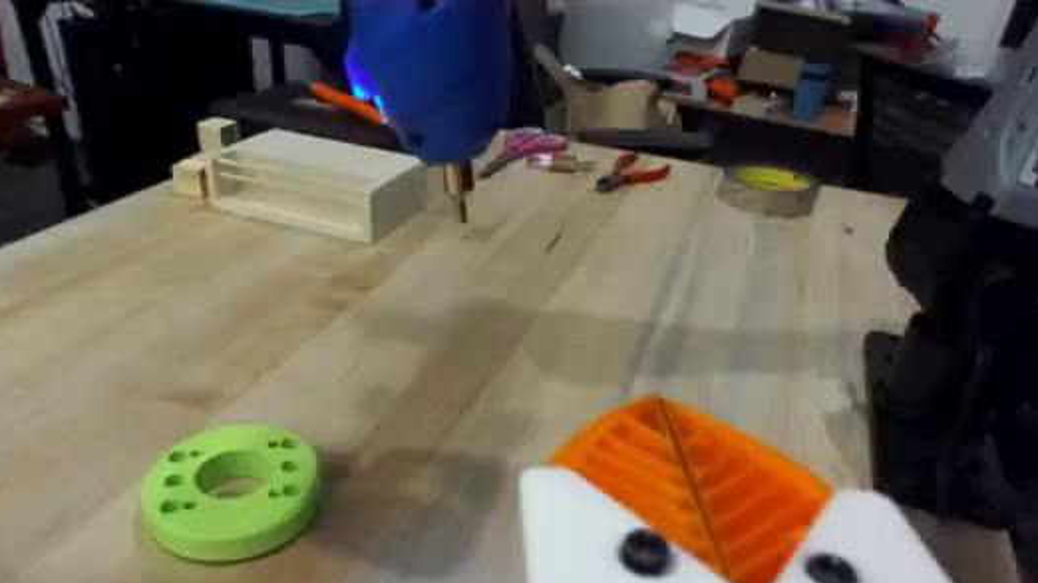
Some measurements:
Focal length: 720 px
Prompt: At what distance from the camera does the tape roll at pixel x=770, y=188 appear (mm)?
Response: roughly 793 mm

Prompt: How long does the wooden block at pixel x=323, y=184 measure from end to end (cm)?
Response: roughly 21.4 cm

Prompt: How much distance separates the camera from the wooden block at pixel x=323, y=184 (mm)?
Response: roughly 673 mm

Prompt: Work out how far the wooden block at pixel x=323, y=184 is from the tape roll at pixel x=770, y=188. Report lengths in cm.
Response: roughly 47.9 cm

